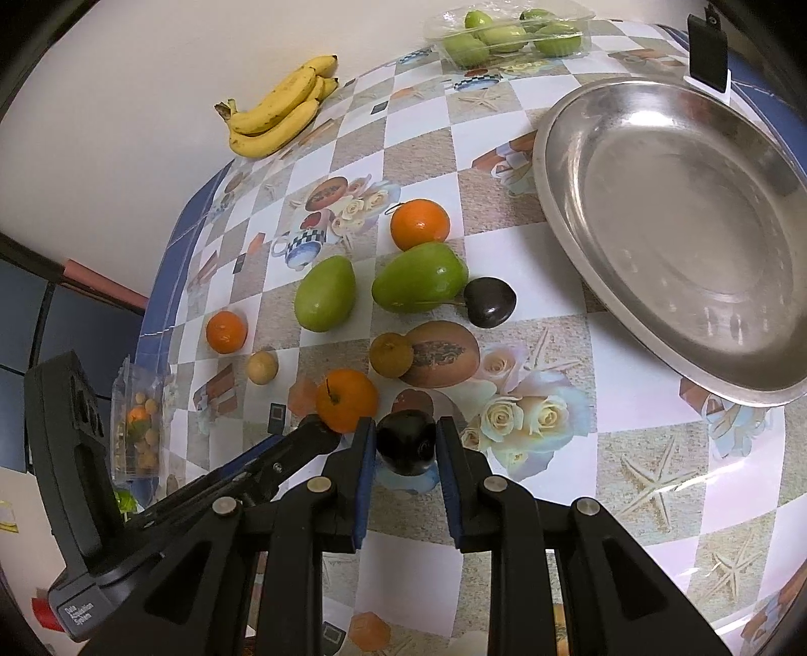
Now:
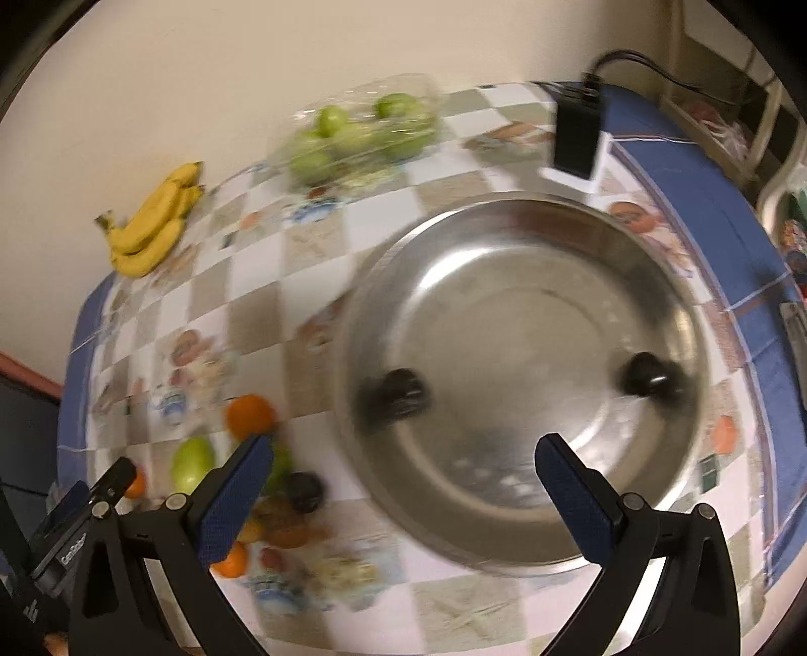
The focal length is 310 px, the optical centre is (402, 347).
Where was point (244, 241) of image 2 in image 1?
[400, 105]
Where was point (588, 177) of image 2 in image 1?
[721, 89]
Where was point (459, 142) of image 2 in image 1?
[605, 52]
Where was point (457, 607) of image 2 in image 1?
[644, 474]
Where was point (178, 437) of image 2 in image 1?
[305, 276]
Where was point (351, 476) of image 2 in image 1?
[541, 291]
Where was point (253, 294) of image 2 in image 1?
[417, 139]
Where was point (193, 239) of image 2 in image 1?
[333, 115]
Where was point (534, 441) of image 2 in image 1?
[717, 280]
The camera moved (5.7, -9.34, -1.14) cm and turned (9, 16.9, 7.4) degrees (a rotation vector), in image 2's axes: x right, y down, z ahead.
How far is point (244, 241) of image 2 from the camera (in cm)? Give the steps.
Same point in image 1: (400, 105)
Lens distortion: too large to triangulate
Depth ≈ 28.9 cm
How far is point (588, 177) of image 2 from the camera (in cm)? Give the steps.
Same point in image 1: (721, 89)
Lens distortion: too large to triangulate
Depth ≈ 18.0 cm
